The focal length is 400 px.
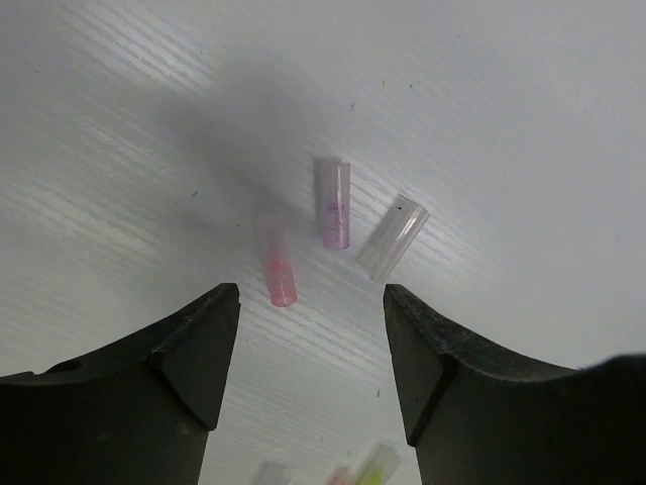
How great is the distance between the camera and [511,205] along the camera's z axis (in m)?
0.21

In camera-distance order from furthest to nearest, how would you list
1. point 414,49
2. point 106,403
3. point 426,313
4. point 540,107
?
point 540,107 > point 414,49 > point 426,313 > point 106,403

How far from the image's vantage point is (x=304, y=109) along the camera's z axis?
0.17m

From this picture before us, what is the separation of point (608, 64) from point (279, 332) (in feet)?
0.69

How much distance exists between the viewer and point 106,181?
0.510 feet

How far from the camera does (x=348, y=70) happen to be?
0.17 metres

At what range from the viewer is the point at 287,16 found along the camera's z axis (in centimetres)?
15.3

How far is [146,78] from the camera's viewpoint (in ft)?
0.48

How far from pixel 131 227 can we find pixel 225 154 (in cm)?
5.0

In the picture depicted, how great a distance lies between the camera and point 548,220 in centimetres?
21.5

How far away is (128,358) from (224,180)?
3.97 inches

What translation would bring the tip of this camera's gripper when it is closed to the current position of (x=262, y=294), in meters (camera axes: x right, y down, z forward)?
(-0.024, 0.006, 0.038)

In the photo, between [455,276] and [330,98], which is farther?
[455,276]

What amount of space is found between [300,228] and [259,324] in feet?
0.17

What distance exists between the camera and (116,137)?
152 mm

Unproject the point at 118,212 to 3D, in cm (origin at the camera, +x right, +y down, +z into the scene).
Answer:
(-8.5, -1.4, 16.0)

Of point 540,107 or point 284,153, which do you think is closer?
point 284,153

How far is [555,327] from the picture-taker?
0.24 metres

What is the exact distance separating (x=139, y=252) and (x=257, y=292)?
5.4 centimetres

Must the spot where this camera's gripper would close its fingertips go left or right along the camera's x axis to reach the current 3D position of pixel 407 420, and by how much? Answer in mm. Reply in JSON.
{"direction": "right", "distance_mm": 30}

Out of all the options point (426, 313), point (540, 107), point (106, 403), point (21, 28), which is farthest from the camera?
point (540, 107)

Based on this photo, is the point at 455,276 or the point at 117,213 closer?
the point at 117,213

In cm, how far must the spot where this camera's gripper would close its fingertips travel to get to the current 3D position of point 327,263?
4.2

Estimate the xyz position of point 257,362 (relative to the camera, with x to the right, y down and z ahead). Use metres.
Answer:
(-0.034, 0.057, 0.198)

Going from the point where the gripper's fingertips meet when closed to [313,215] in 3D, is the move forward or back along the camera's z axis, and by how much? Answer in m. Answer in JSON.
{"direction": "forward", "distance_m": 0.030}

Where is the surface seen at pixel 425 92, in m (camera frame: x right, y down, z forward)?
(0.045, -0.070, 0.176)

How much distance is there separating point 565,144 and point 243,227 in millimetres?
169
